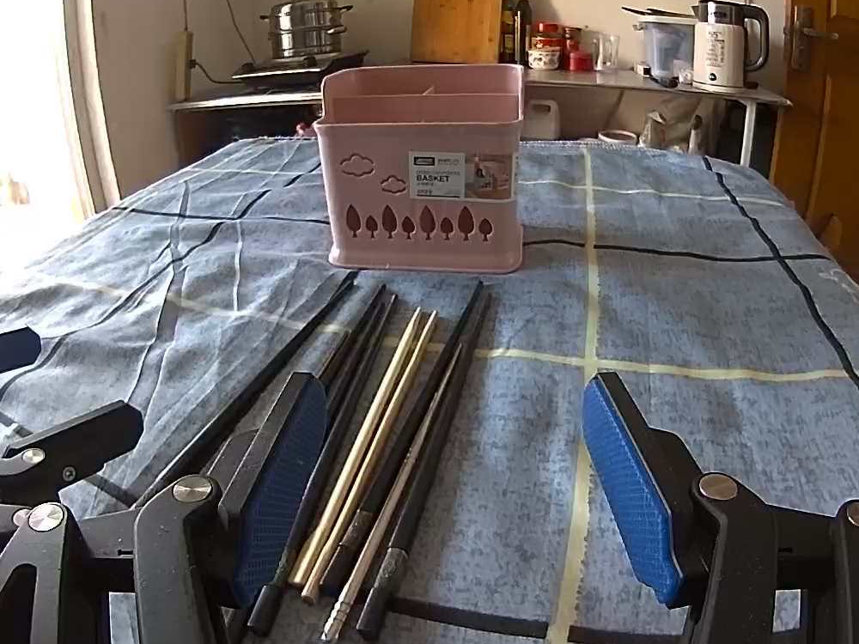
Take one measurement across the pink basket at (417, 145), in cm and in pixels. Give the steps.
Real size ≈ 13.8 cm
Edges: (323, 167), (515, 168)
Size in the image = √((515 - 323)² + (168 - 167)²) = 192 px
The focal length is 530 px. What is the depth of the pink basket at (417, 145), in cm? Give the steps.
Depth = focal length × real size / size in the image = 530 × 13.8 / 192 = 38.1 cm
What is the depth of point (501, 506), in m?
0.196
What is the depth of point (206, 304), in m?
0.345
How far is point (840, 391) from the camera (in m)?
0.226
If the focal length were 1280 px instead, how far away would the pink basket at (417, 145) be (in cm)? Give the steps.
Depth = focal length × real size / size in the image = 1280 × 13.8 / 192 = 92.0 cm
